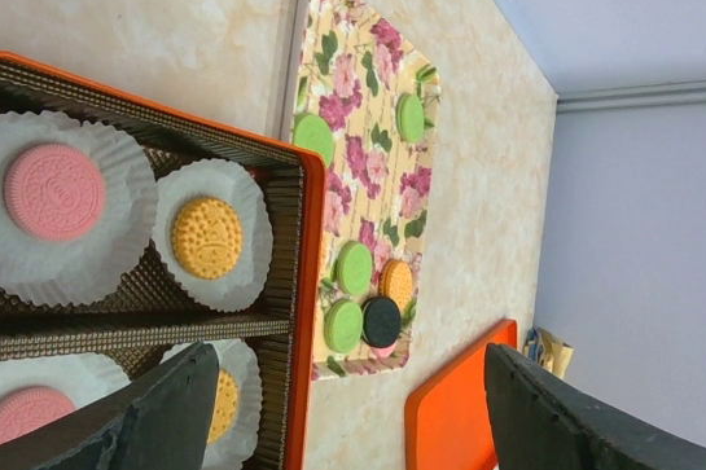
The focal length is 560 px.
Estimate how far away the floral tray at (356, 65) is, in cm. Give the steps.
Physical size ~ 30.3 cm
Edge pixels: (333, 376), (372, 9)
Apparent size = sqrt((372 - 333)**2 + (376 - 9)**2) = 369 px
Distance from the camera = focal length * physical size / apparent size = 560 * 30.3 / 369 = 46.0 cm
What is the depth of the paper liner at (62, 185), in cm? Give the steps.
Physical size ~ 8.4 cm
Edge pixels: (55, 303), (67, 116)
Apparent size = sqrt((67 - 55)**2 + (303 - 116)**2) = 187 px
Distance from the camera = focal length * physical size / apparent size = 560 * 8.4 / 187 = 25.2 cm
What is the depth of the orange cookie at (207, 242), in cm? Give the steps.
Physical size ~ 4.7 cm
Edge pixels: (207, 197), (207, 279)
Apparent size = 279 - 197 = 82 px
Distance from the camera = focal length * physical size / apparent size = 560 * 4.7 / 82 = 32.1 cm
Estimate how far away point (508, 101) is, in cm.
76.7
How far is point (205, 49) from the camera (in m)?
0.333
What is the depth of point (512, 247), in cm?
83.7
